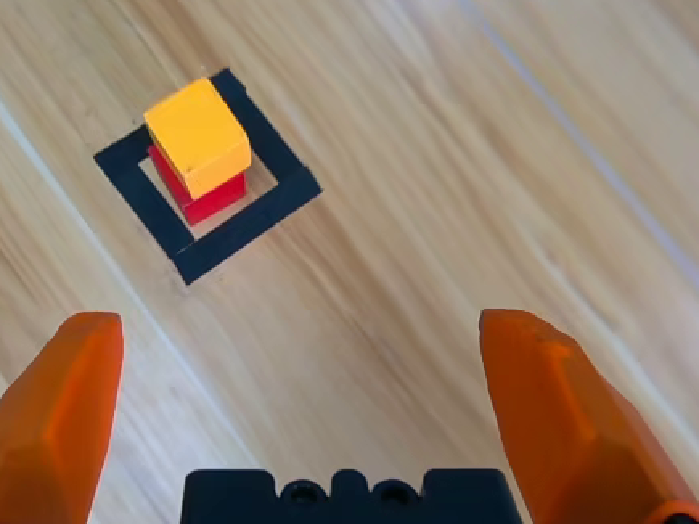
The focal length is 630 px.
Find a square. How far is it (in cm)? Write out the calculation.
Position in the image: (201, 139)
Endpoints: (173, 95), (227, 179)
Apparent span = √((227 - 173)² + (179 - 95)²) = 100 px
Actual span ≈ 5.0 cm
Distance from the camera = focal length × actual span / apparent span = 630 × 5.0 / 100 = 31.5 cm
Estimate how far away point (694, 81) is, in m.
0.410
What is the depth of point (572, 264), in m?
0.389
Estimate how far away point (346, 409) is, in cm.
37.3
